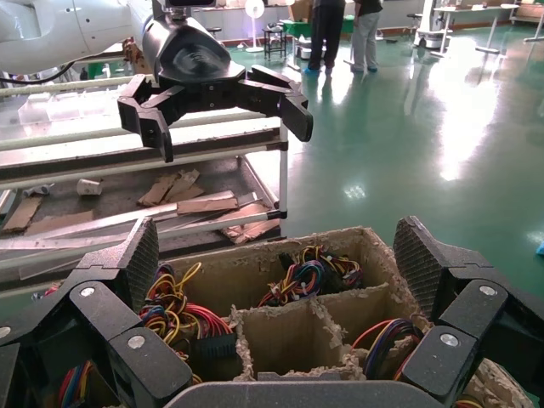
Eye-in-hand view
Q: What's the spatial distance between the spot at pixel (393, 167) and the metal rack seen at (99, 170)? Tell me briefly.
A: Roughly 238 centimetres in a straight line.
Q: Does the spot at pixel (393, 167) lie farther from the camera than the spot at pixel (243, 133)?
A: yes
Q: Distance of the metal rack seen at (99, 170) from the lens? Tell me briefly.
A: Maybe 106 centimetres.
Q: I'd like to know which is nearer the camera: the spot at pixel (536, 218) or the spot at pixel (271, 324). Tell me briefly.
A: The spot at pixel (271, 324) sits closer.
Q: Distance of the spot at pixel (243, 133) relative to the spot at pixel (271, 324)? Tell me briefly.
A: Close to 84 centimetres.
Q: depth from camera for the spot at pixel (398, 118)
Tell me briefly.
A: It's 389 centimetres away.
